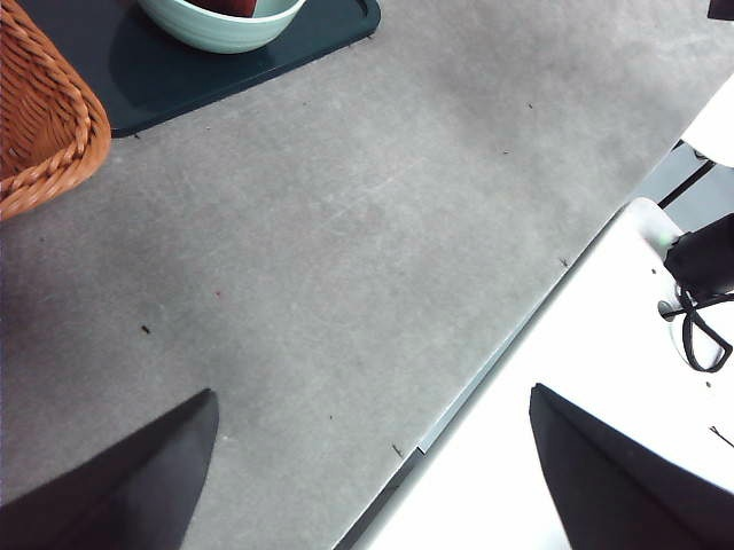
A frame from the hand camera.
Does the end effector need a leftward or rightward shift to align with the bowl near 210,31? left
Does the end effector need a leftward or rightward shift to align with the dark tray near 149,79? left
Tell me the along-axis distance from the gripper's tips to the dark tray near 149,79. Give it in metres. 0.251 m
